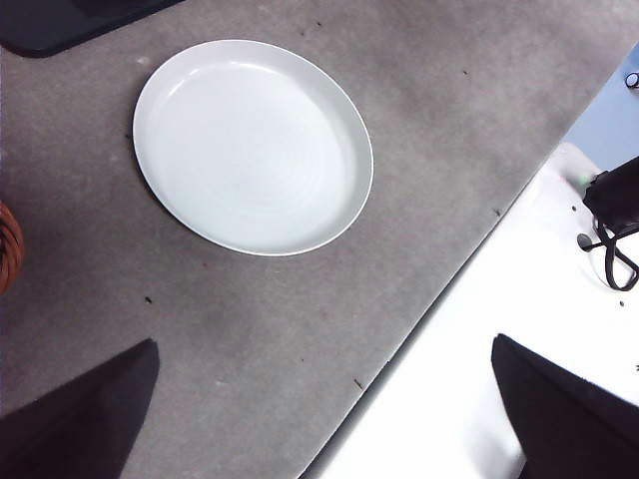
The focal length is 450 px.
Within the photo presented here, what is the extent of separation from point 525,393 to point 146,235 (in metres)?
0.274

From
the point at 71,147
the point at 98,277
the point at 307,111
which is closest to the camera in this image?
the point at 98,277

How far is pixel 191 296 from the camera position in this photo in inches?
12.28

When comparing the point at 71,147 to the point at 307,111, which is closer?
the point at 71,147

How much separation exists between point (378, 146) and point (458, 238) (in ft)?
0.365

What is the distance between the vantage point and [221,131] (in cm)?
35.7

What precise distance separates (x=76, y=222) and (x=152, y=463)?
0.527ft

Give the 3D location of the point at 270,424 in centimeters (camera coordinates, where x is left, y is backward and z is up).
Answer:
(3.8, -30.3, -12.3)

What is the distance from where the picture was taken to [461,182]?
43.7 cm

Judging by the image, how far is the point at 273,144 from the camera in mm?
371

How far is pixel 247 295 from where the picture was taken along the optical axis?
0.326m

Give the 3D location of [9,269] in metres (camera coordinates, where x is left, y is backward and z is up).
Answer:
(0.159, -0.228, -0.015)

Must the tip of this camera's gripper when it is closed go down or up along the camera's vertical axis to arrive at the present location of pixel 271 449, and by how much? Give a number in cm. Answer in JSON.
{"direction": "down", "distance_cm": 10.8}

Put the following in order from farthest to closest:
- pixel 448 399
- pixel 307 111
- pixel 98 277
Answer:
1. pixel 307 111
2. pixel 448 399
3. pixel 98 277

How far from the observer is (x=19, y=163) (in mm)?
301

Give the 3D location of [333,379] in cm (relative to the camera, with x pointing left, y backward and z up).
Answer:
(-0.5, -32.9, -10.1)

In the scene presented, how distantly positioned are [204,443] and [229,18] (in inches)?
13.56

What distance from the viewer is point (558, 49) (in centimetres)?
56.9

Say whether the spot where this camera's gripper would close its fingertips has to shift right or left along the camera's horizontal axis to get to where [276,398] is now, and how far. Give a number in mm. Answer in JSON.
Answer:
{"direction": "left", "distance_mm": 36}

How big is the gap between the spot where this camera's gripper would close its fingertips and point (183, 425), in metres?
0.205

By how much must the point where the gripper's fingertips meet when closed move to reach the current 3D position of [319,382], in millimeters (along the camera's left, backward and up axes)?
(6, -201, -72)

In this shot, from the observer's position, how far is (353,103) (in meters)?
0.423

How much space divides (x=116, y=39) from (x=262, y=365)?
0.275 m

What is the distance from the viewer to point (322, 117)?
39.7 cm

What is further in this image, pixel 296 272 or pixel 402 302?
pixel 402 302

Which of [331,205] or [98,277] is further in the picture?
[331,205]

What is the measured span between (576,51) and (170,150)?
20.90 inches
